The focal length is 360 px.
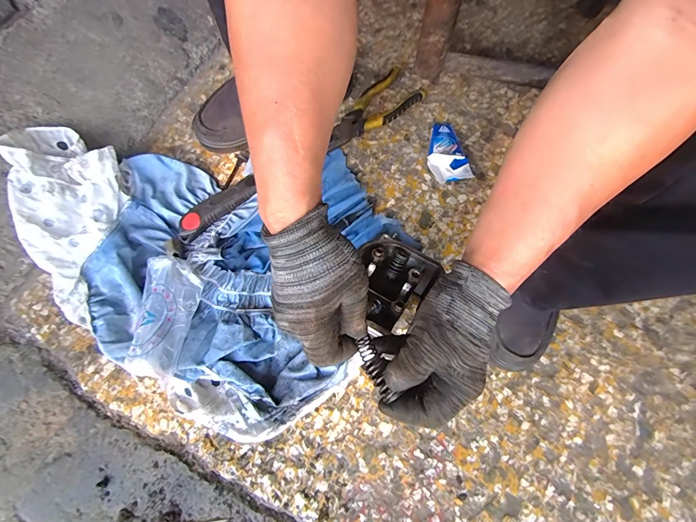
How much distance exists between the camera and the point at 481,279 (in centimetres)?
27.2

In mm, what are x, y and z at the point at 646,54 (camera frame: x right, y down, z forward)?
(183, -126, 219)

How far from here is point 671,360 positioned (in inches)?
19.22

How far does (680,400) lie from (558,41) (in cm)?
60.3

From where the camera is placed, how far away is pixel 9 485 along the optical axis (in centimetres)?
42.8

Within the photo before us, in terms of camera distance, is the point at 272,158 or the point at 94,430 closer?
the point at 272,158

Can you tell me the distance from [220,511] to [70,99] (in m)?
0.579

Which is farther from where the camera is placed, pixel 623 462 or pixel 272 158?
pixel 623 462

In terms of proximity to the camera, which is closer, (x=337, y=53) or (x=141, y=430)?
(x=337, y=53)

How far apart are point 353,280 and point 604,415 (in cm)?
42.3

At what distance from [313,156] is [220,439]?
36.8cm

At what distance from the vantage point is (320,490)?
16.91 inches

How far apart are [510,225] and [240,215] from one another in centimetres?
36.0

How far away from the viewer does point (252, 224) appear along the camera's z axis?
50.2 centimetres

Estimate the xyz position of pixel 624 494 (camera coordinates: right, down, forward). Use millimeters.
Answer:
(339, 286, 438)

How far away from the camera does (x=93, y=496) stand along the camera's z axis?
1.388ft

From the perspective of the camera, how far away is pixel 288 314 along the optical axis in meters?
0.275

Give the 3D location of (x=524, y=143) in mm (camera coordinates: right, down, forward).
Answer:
(132, -88, 268)

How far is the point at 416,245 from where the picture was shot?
0.524 metres

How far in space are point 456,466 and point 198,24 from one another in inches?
29.61

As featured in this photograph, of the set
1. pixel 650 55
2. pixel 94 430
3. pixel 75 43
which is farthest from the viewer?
pixel 75 43

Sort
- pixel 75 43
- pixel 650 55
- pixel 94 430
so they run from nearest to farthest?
pixel 650 55 < pixel 94 430 < pixel 75 43

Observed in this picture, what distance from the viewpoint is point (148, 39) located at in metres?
0.547
